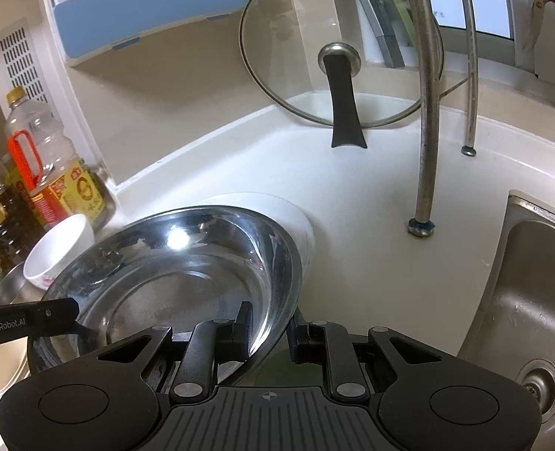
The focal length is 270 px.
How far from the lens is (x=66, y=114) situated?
43.2 centimetres

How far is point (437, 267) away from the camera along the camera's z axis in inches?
8.92

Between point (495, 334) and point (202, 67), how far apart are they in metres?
0.528

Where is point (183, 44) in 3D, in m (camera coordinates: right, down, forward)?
(-0.146, -0.295, 0.359)

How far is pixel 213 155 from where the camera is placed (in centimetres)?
46.7

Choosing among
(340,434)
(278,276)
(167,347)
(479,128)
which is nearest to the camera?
(340,434)

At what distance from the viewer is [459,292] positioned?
201mm

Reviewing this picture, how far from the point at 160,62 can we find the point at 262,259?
0.366 metres

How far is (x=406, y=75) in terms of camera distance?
420 mm

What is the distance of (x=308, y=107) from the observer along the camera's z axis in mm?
571

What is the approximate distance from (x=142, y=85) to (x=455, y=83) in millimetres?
506

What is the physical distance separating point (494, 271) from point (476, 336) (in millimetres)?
78

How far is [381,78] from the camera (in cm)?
46.2

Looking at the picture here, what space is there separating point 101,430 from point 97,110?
1.359 ft

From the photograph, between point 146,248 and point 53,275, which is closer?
point 146,248

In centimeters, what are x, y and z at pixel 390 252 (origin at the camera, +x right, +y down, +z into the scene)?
(11.0, 2.5, 25.4)

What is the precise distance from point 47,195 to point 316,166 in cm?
42.2

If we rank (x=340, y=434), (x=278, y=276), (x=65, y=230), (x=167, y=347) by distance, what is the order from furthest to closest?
(x=65, y=230) → (x=278, y=276) → (x=167, y=347) → (x=340, y=434)

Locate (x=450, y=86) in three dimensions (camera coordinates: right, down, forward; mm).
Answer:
(298, -244, 367)

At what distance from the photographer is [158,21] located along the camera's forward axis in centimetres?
26.1

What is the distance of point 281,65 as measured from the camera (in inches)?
19.98

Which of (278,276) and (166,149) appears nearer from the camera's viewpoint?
(278,276)

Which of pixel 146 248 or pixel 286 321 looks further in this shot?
pixel 146 248
